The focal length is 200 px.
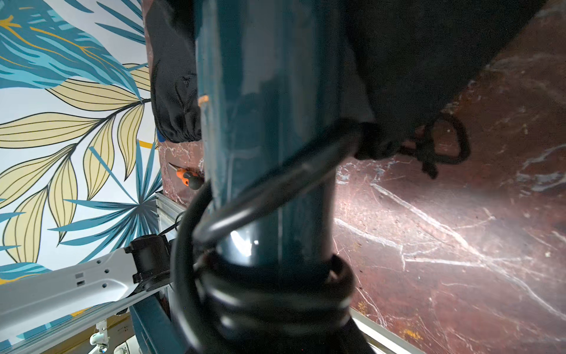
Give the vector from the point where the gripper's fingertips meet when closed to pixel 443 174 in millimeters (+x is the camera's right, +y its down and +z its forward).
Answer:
(129, -50, 60)

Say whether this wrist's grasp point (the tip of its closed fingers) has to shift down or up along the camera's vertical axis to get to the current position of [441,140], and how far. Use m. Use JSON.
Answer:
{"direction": "up", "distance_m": 0.075}

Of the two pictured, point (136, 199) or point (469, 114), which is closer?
point (469, 114)

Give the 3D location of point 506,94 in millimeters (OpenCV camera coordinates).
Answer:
(147, -48, 128)

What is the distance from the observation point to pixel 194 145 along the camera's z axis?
0.43 meters

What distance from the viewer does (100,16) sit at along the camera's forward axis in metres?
0.51

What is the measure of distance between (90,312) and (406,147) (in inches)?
34.20

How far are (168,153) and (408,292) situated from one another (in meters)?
0.56

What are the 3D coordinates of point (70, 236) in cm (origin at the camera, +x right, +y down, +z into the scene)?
(-54.4, 15.2, 51.9)

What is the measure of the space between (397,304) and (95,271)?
388 millimetres

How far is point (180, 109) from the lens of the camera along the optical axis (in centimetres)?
26.4

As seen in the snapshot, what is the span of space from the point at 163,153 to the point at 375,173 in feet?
1.82

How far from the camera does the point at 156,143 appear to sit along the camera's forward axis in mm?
641

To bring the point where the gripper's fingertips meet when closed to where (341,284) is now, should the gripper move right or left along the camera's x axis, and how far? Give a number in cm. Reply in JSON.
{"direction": "right", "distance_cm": 2.1}

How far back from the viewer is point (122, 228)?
0.60m

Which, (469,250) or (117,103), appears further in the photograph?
(117,103)

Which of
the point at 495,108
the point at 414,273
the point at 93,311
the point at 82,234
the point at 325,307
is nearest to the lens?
the point at 325,307

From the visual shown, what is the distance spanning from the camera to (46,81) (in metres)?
0.45

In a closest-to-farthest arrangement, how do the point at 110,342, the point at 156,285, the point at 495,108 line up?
the point at 495,108 < the point at 156,285 < the point at 110,342

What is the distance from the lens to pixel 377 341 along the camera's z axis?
0.697 ft

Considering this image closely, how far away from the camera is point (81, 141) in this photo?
510 mm

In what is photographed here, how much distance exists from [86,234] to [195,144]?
0.43m

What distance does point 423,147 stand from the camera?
16.1 centimetres

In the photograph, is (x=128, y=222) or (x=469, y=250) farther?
(x=128, y=222)

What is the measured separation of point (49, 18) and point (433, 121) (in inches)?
29.70

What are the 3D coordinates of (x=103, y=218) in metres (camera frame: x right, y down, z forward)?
(-0.498, 0.118, 0.565)

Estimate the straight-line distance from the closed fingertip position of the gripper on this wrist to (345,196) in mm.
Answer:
140
